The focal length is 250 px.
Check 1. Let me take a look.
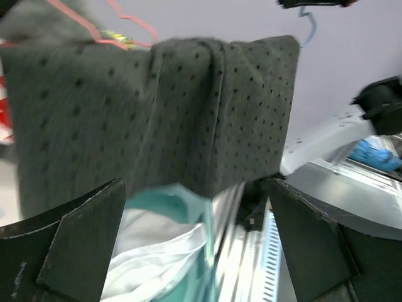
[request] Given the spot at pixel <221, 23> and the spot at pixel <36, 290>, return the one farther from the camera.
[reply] the spot at pixel <221, 23>
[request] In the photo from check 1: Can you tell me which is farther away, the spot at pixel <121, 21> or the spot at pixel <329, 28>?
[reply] The spot at pixel <121, 21> is further.
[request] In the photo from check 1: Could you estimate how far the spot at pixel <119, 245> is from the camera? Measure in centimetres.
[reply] Maybe 44.2 cm.
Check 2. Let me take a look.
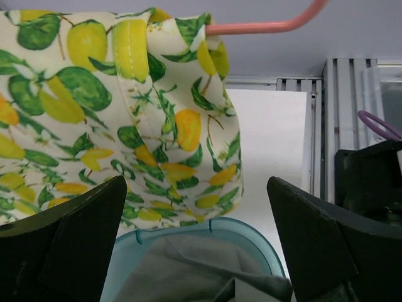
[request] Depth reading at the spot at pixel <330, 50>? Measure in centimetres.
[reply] Looks like 47.7 cm.
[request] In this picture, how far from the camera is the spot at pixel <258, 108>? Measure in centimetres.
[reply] Around 48.0 cm.
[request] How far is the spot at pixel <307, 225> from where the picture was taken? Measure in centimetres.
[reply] Roughly 10.0 cm.
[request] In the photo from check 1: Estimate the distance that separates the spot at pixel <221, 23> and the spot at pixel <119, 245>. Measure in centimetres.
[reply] Roughly 64.3 cm.
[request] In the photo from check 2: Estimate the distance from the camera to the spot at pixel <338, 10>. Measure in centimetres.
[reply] The camera is 40.8 cm from the spot at pixel <338, 10>.
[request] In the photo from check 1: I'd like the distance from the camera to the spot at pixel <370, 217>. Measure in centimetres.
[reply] Looks like 71.1 cm.
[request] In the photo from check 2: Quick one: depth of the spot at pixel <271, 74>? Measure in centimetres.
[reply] 54.0 cm from the camera.
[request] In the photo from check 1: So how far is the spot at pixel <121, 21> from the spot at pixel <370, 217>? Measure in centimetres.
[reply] Looks like 98.1 cm.
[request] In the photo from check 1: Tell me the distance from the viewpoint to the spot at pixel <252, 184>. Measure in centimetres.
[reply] It's roughly 61.9 cm from the lens.
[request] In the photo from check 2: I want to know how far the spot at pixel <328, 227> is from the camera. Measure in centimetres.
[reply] 8.4 cm from the camera.
